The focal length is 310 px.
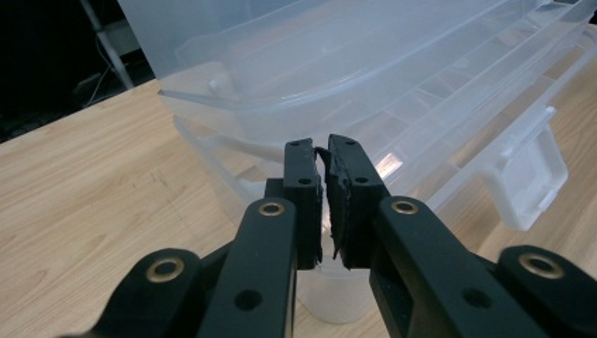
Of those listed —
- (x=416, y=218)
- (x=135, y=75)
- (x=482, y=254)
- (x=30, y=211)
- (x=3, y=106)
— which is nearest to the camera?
(x=416, y=218)

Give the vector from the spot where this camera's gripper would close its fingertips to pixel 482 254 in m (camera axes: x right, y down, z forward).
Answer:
(0.136, 0.065, 0.129)

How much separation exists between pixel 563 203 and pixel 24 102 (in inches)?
78.19

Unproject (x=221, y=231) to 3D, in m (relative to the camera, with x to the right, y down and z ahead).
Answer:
(-0.069, 0.056, 0.273)

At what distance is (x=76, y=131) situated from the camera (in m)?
0.397

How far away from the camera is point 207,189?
0.311 m

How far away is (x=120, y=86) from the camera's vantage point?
5.576 ft

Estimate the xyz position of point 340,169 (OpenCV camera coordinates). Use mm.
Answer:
(13, 0, 97)

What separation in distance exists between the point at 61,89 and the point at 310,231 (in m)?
2.125

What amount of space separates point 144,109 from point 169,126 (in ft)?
0.213

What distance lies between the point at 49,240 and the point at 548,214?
1.467 feet

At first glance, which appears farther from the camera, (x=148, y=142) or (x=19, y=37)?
(x=19, y=37)

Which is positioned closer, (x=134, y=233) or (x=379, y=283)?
(x=379, y=283)

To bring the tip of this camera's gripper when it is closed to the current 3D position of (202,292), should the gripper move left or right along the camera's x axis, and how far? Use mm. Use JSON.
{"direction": "left", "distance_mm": 30}

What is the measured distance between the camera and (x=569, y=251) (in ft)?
0.778

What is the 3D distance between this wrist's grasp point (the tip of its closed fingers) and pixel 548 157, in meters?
0.198

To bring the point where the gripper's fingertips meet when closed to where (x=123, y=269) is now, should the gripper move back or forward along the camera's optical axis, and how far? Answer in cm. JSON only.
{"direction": "forward", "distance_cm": 14.3}

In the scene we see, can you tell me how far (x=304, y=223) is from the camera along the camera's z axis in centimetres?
8.6

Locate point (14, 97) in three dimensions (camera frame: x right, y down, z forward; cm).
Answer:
(-134.4, -33.8, 143.7)

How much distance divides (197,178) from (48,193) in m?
0.161

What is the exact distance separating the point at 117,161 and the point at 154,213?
0.104m

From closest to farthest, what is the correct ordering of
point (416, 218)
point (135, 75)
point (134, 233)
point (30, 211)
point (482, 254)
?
point (416, 218) < point (482, 254) < point (134, 233) < point (30, 211) < point (135, 75)

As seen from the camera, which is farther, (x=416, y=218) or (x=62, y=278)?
(x=62, y=278)

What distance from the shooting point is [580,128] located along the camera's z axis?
332 millimetres

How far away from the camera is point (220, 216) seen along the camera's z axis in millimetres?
286

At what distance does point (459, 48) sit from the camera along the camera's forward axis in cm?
33.7

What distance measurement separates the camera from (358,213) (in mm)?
85
